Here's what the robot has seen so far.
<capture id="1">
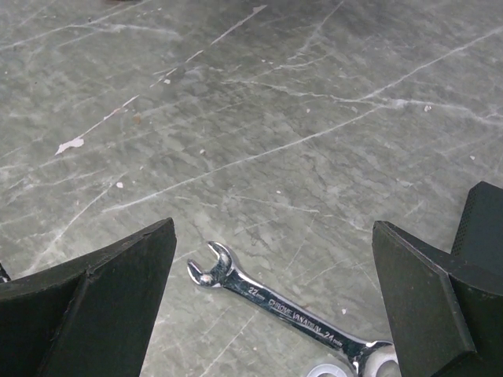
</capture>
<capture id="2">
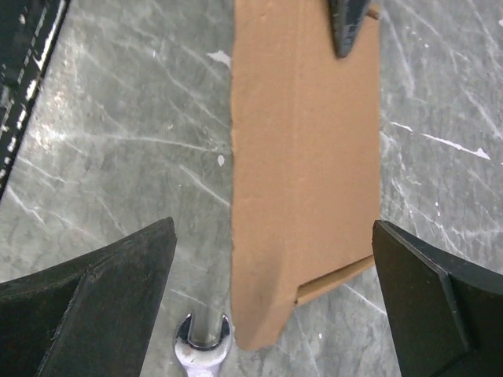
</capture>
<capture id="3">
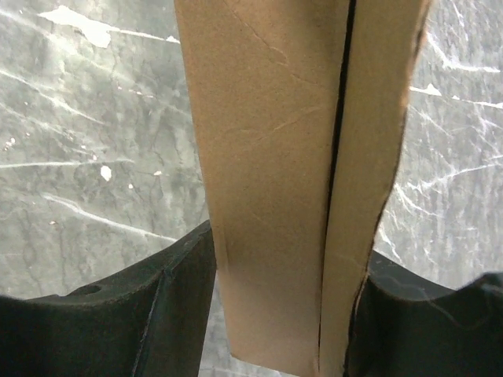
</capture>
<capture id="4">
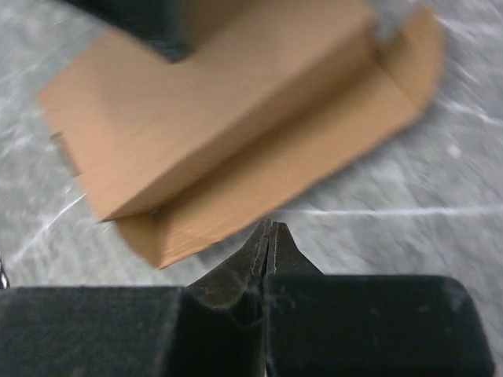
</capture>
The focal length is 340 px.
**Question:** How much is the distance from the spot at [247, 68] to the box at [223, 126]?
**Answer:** Roughly 3.2 cm.

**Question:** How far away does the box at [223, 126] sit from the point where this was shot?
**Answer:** Roughly 17.5 cm.

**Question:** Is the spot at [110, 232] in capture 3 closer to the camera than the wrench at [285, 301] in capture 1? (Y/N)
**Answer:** Y.

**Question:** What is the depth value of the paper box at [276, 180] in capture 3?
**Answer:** Roughly 10.0 cm.

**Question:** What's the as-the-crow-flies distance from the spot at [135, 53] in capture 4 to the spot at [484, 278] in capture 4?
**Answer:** Roughly 23.0 cm.

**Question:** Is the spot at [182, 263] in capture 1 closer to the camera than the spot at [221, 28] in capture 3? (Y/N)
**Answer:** N.

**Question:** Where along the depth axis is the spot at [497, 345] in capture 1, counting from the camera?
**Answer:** Roughly 5.8 cm.

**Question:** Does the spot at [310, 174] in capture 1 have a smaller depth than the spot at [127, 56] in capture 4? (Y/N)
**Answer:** N.

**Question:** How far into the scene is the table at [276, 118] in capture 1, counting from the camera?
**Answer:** Roughly 39.7 cm.

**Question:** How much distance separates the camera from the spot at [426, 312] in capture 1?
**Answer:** Roughly 8.8 cm.

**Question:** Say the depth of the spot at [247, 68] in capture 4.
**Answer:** Roughly 17.1 cm.

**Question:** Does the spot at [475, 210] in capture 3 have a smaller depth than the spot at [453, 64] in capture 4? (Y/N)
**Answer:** N.

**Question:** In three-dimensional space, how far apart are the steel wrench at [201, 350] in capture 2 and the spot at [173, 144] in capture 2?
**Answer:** Roughly 15.6 cm.

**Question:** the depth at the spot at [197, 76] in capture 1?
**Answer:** Roughly 43.1 cm.

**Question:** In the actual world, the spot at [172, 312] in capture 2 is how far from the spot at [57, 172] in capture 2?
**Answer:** Roughly 12.8 cm.

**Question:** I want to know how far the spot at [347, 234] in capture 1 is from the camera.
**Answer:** Roughly 33.6 cm.

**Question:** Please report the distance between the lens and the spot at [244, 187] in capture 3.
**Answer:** Roughly 10.6 cm.

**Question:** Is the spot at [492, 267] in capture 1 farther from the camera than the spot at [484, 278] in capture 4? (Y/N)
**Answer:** Y.

